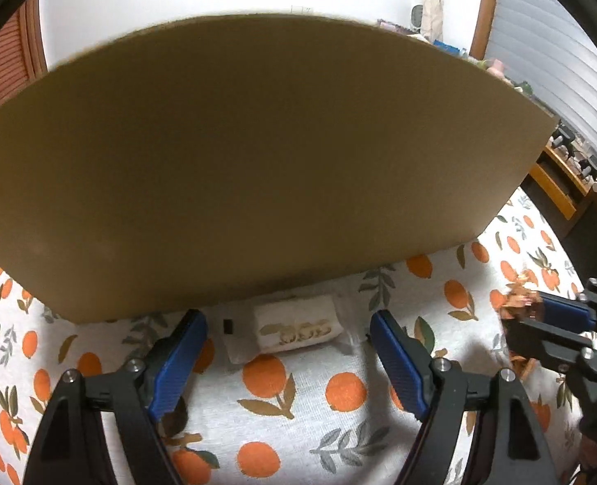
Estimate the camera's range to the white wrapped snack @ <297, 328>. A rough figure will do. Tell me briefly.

11 cm.

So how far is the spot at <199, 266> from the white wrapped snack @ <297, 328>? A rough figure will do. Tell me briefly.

approx 5 cm

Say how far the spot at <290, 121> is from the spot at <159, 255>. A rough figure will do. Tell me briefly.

Close to 6 cm.

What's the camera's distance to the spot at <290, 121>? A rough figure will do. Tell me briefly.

Depth: 5 cm.

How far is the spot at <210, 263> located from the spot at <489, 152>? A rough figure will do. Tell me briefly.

That's roughly 12 cm.

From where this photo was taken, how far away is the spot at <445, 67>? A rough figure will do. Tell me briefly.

5 cm from the camera.

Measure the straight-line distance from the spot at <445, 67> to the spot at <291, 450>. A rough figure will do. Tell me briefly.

I get 15 cm.

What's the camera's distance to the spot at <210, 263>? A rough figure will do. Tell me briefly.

Approximately 9 cm.

